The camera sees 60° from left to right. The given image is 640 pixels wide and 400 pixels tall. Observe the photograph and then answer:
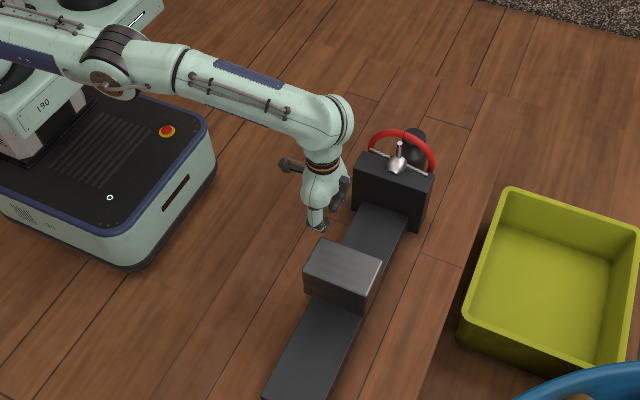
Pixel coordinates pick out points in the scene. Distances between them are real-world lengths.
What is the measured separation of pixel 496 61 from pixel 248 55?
0.995 metres

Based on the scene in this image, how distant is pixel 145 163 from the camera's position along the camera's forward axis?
61.59 inches

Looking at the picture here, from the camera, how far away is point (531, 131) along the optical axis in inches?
77.30

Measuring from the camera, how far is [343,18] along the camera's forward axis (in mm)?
2380

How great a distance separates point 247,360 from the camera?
117.5 centimetres

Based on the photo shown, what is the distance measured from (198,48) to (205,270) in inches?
41.62

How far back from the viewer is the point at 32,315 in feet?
5.162

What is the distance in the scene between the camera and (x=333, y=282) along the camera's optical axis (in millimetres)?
1059

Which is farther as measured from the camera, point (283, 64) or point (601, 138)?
point (283, 64)

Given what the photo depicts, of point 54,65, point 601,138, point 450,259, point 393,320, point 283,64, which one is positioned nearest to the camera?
point 54,65

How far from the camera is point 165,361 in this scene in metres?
1.485

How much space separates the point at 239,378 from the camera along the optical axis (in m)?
1.152

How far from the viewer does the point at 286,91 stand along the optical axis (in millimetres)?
858

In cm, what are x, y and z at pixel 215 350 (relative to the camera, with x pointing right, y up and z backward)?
(-22.6, -32.5, -118.9)

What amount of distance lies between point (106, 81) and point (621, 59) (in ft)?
6.709

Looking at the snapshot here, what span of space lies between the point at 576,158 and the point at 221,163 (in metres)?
1.217

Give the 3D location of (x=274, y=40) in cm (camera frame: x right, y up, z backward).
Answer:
(-19.0, 66.5, -229.8)

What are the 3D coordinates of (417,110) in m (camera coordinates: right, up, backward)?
(0.285, 0.262, -1.614)

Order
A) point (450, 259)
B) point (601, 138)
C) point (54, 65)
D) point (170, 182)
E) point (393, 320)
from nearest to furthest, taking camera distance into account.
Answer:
point (54, 65)
point (393, 320)
point (450, 259)
point (170, 182)
point (601, 138)

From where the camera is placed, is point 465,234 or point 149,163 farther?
point 149,163

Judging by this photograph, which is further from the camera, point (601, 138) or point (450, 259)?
point (601, 138)

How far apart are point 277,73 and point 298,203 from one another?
0.916 m

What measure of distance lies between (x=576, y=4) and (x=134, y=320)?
2072 mm
